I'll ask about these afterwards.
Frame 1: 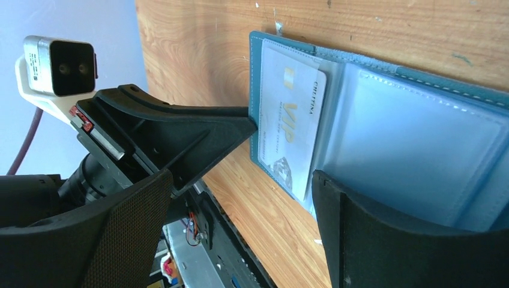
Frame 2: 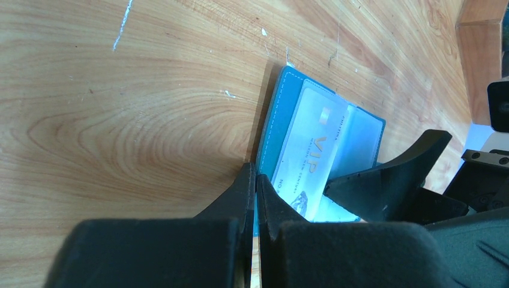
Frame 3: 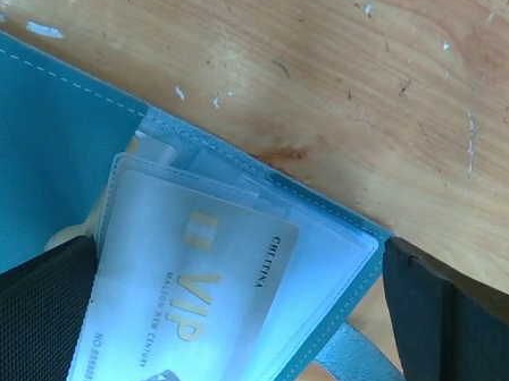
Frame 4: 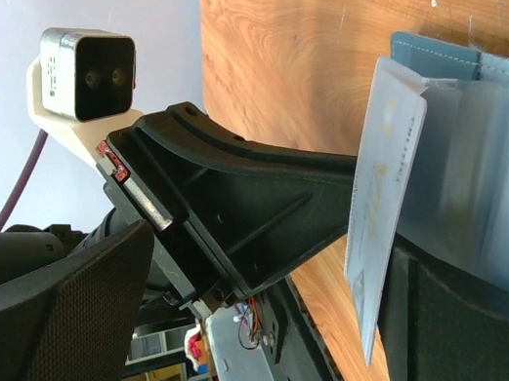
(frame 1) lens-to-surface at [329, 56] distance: 0.122 m.
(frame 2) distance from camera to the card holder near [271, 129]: 0.150 m.
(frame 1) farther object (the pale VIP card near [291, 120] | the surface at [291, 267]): The surface at [291, 267].
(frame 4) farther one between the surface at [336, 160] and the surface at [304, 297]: The surface at [304, 297].
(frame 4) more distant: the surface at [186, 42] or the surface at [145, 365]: The surface at [145, 365].
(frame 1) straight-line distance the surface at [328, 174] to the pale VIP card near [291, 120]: 0.038 m.
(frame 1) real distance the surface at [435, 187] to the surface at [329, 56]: 0.071 m.
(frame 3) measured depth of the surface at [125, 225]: 0.141 m.
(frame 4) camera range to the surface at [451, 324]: 0.077 m.
